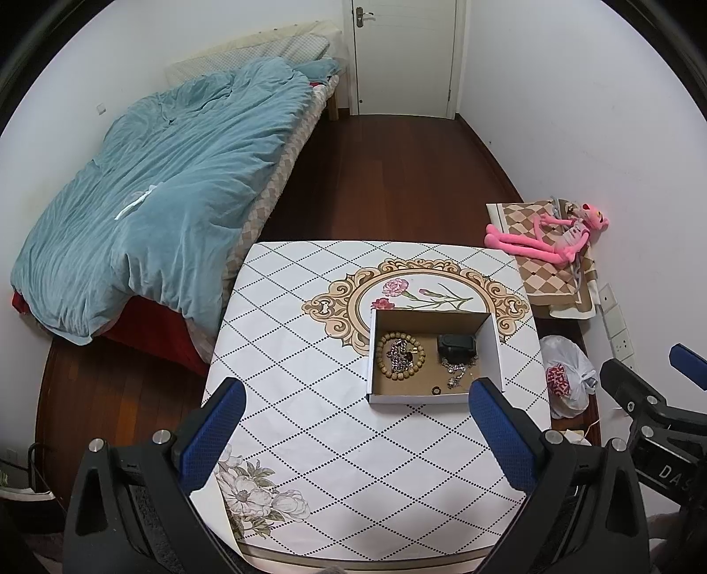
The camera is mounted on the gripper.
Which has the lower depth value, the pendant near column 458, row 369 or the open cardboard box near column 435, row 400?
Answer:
The open cardboard box.
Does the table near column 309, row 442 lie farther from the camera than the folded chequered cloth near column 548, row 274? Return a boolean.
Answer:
False
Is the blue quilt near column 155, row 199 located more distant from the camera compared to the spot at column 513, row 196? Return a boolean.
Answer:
False
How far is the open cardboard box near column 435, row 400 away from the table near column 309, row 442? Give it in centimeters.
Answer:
18.5 cm.
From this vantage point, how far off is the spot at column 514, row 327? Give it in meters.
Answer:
0.423 m.
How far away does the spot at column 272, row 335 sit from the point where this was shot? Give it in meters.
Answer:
0.436 m.
